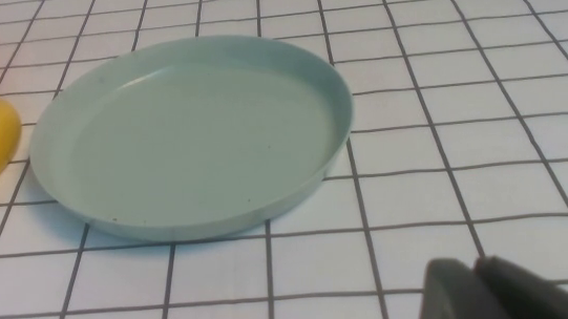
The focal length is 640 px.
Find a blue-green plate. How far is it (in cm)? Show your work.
Position in the image: (191, 134)
Opposite edges: (32, 168), (353, 110)
Size in pixels = √((353 - 32)² + (168 - 110)²) = 326 px
True size ≈ 18.7 cm
Distance from the camera = focal length × true size / size in pixels = 640 × 18.7 / 326 = 36.7 cm
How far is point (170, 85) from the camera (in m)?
0.44
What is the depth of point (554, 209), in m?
0.31
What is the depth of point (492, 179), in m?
0.33
